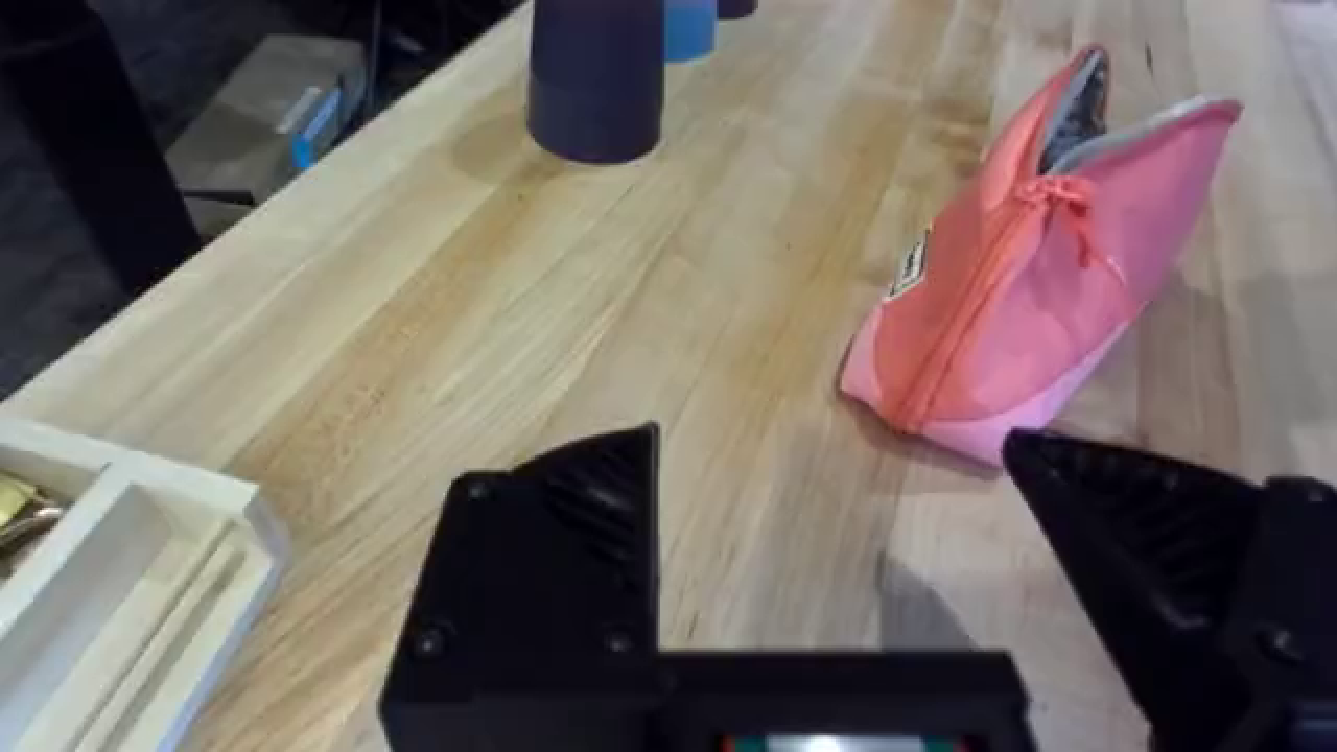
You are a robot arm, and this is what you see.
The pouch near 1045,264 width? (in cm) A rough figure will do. 9 cm.
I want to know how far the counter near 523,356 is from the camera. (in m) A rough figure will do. 0.32 m.
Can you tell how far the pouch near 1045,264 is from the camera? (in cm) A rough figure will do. 27 cm.
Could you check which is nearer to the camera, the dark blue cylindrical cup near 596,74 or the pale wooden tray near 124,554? The pale wooden tray.
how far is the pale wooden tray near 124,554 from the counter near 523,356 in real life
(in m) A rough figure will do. 0.15 m.
